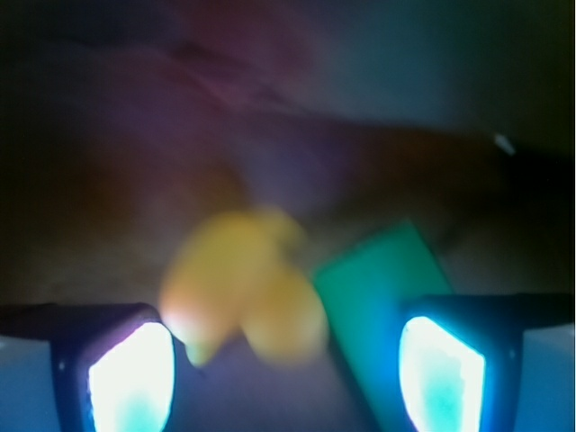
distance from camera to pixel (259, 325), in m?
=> 0.084m.
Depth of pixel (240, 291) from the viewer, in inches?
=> 3.4in.
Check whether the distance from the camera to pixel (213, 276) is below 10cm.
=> Yes.
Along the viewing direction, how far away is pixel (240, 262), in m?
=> 0.089m.
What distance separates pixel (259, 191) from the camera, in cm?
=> 9.8cm.
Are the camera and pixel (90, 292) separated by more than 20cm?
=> No.
